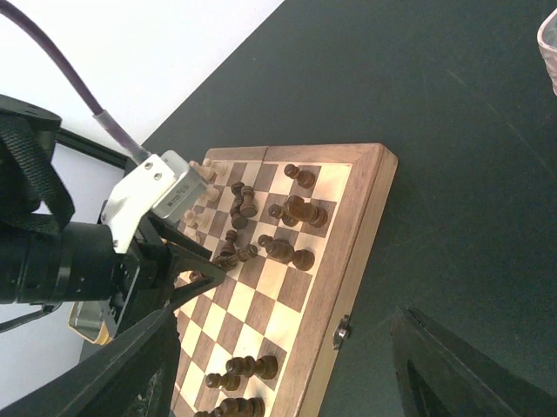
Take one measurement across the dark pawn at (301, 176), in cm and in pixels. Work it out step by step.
Actual size ≈ 3.1 cm
Edges: (284, 168), (315, 183)
Size in the image = sqrt((315 - 284)^2 + (183 - 168)^2) = 34 px
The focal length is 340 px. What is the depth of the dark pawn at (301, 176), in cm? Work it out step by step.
Depth = focal length * actual size / size in the image = 340 * 3.1 / 34 = 31.0 cm
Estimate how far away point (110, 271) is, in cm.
23.6
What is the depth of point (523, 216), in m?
0.197
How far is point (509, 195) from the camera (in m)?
0.206
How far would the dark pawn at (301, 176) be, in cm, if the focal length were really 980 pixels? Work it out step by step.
Depth = focal length * actual size / size in the image = 980 * 3.1 / 34 = 89.4 cm
